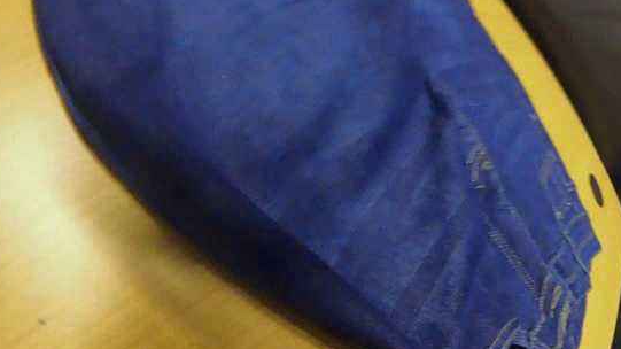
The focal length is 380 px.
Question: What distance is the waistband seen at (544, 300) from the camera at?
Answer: That's 19.6 cm.

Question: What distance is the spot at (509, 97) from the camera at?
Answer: That's 28.8 cm.

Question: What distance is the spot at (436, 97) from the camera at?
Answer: That's 21.1 cm.

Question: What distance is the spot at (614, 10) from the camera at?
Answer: That's 34.9 cm.

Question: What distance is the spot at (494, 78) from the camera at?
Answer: That's 28.3 cm.

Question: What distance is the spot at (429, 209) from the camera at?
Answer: That's 17.0 cm.

